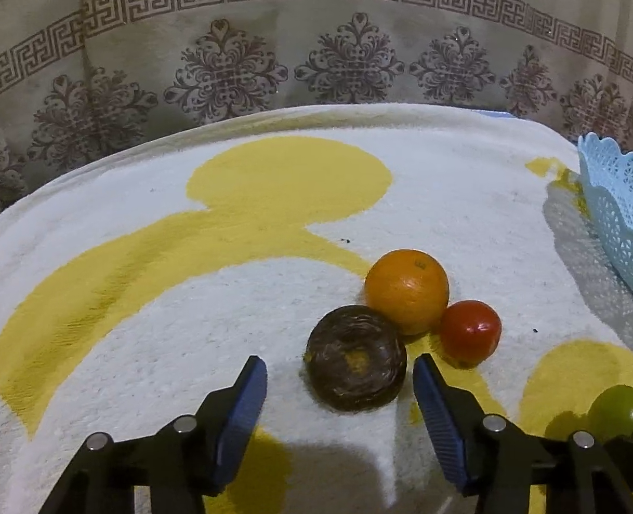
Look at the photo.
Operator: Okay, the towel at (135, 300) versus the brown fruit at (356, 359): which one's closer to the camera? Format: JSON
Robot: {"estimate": "brown fruit"}
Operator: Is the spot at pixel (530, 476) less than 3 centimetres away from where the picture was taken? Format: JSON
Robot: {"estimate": false}
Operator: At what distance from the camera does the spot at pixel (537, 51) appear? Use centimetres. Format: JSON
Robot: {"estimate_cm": 34.5}
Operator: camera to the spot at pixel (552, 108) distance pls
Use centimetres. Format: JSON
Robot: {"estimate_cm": 39.3}
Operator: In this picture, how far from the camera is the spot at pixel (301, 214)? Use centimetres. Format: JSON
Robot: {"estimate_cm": 19.5}
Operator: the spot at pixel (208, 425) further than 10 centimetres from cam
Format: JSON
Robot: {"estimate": false}
